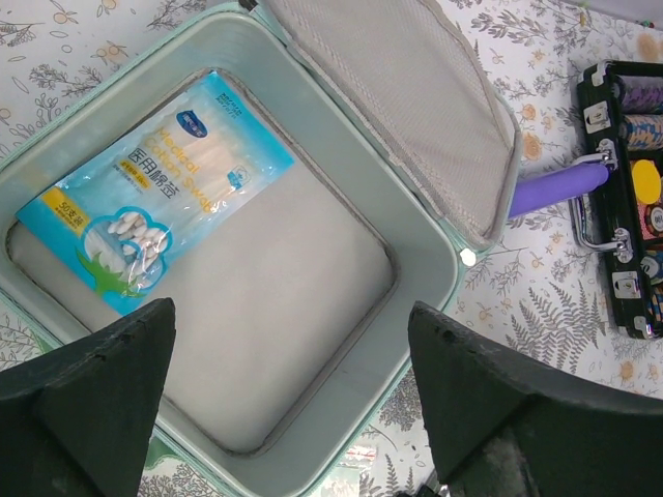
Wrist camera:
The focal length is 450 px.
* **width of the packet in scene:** 8.8cm.
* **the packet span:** 17.5cm.
